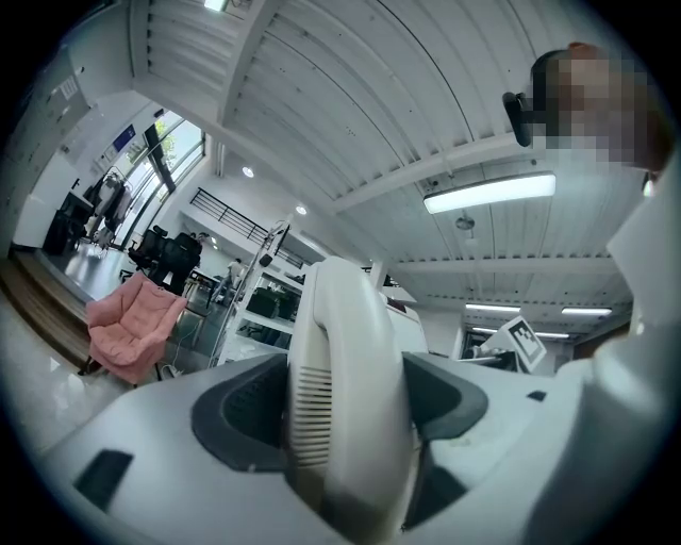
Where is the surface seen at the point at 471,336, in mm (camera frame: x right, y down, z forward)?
(5242, 2658, 5215)

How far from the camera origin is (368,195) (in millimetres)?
1875

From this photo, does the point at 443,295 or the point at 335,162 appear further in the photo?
the point at 443,295

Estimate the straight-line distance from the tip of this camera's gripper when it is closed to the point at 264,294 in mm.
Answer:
1580

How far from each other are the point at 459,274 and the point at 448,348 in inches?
115.94

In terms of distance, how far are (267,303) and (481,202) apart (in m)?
2.221

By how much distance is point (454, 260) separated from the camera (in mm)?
2552

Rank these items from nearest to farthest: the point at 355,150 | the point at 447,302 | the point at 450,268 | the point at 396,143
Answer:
the point at 396,143
the point at 355,150
the point at 450,268
the point at 447,302

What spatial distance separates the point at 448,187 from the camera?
4.807 feet

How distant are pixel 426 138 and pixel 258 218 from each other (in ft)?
25.534

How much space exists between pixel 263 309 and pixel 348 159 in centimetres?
190.1

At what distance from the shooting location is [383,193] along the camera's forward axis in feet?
6.352

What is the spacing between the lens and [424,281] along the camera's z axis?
384.4cm

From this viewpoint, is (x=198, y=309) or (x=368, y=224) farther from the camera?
(x=368, y=224)

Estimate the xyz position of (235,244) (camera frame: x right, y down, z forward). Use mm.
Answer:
(-4942, -1273, 6442)

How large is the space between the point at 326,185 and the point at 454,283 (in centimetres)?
343.2

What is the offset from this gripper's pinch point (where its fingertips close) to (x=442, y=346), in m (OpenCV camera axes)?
(3.195, 2.375, 4.322)

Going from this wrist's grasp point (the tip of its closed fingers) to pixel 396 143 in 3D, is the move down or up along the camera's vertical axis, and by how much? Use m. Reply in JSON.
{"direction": "up", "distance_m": 1.319}

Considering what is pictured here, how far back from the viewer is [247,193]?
6.566 metres

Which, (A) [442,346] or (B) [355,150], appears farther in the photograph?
(A) [442,346]

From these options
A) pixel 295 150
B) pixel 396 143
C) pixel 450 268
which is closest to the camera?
pixel 396 143

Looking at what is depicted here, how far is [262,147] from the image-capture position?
1639 mm

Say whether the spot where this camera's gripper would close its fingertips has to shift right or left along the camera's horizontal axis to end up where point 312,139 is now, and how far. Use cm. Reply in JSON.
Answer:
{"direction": "left", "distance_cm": 36.8}

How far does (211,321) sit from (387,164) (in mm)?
3918

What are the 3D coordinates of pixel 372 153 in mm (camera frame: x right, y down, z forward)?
(316, -1276, 1474)

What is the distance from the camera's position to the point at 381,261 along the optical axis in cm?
313.2

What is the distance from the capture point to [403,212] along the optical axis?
6.902 feet
